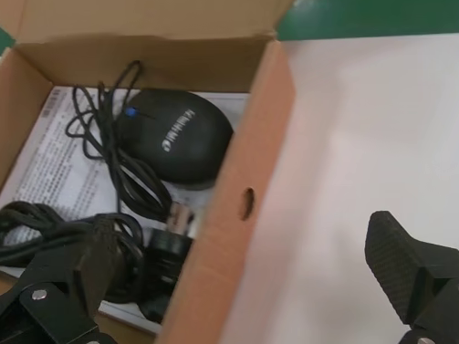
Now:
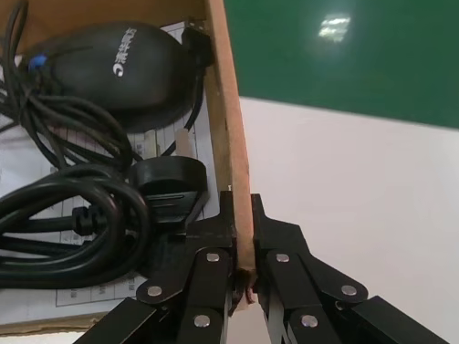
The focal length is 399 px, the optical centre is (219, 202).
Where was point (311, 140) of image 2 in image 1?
[389, 81]
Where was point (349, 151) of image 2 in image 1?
[458, 87]
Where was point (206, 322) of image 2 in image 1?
on the gripper
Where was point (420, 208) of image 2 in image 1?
out of view
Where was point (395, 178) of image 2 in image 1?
out of view
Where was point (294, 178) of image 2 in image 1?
[375, 143]
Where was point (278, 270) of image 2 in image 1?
on the gripper
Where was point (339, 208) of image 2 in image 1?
out of view
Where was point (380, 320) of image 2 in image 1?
on the gripper
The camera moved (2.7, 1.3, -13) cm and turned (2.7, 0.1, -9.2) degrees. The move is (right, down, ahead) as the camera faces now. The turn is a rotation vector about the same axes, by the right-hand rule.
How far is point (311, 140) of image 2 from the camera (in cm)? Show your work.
Same point in image 1: (389, 81)
Lens distortion: small
With the camera's turn undone = (389, 81) rotated by (-2.7, -0.1, 9.2) degrees = (402, 129)
Parallax in x = 402 - 311 = 91 px
Pixels from centre = 402 - 219 = 183 px
Depth = (focal length × move right - pixels from centre × move ahead) / parallax = (399 × 2.7 - 183 × (-13)) / 91 = (1077.3 - (-2379)) / 91 = 3456.3 / 91 = 38.0 cm
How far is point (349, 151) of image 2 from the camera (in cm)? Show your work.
Same point in image 1: (458, 87)
Lens distortion: small
With the camera's turn undone = (458, 87) rotated by (-2.7, -0.1, 9.2) degrees = (468, 146)
Parallax in x = 468 - 349 = 119 px
Pixels from centre = 468 - 219 = 249 px
Depth = (focal length × move right - pixels from centre × move ahead) / parallax = (399 × 2.7 - 249 × (-13)) / 119 = (1077.3 - (-3237)) / 119 = 4314.3 / 119 = 36.3 cm
